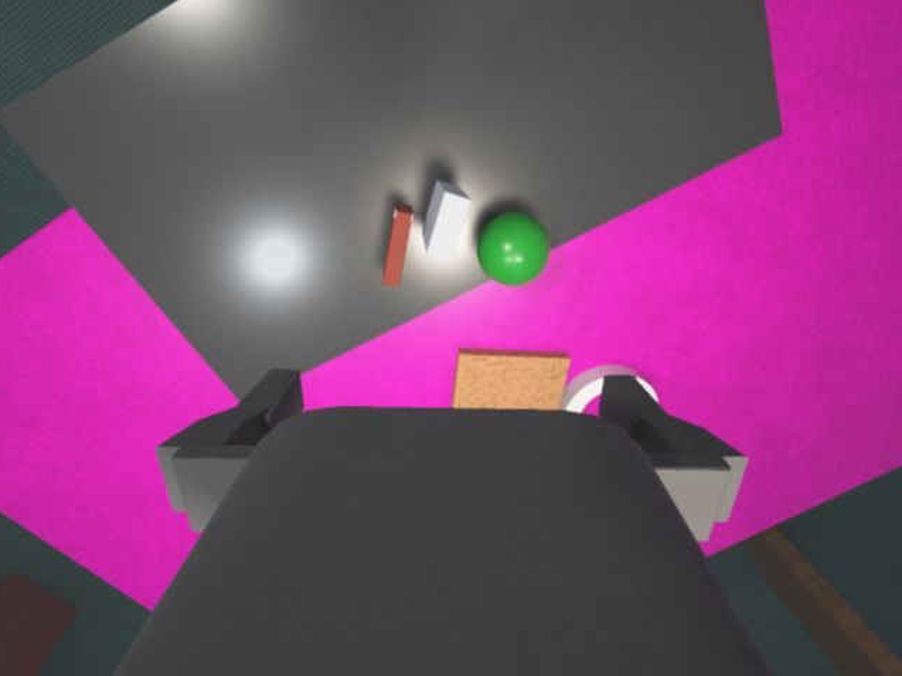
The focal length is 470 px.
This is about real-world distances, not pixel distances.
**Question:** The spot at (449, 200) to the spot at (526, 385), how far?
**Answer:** ~23.7 cm

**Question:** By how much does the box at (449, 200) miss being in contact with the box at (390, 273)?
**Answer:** ~1.4 cm

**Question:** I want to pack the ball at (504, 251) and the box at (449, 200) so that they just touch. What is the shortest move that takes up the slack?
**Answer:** ~2.6 cm

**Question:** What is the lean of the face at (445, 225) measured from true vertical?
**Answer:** ~89°

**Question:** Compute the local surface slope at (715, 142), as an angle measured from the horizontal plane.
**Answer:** ~0°

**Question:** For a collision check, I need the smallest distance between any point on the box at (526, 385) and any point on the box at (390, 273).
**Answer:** ~10.5 cm

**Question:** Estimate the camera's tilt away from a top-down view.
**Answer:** ~26°

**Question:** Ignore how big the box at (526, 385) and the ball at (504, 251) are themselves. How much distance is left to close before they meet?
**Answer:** ~8.7 cm

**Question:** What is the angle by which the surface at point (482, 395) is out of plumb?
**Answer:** ~90°

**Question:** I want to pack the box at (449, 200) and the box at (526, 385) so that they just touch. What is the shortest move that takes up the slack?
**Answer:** ~12.0 cm

